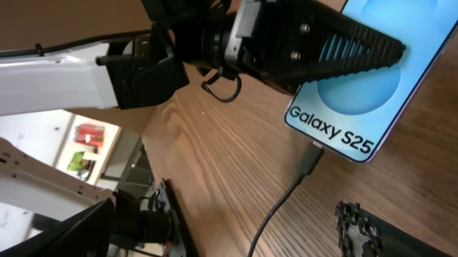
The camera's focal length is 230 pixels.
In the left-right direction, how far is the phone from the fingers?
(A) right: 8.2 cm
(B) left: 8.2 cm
(A) right: 8.2 cm
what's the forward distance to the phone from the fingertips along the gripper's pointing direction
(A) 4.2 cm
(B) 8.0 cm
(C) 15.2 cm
(B) 8.0 cm
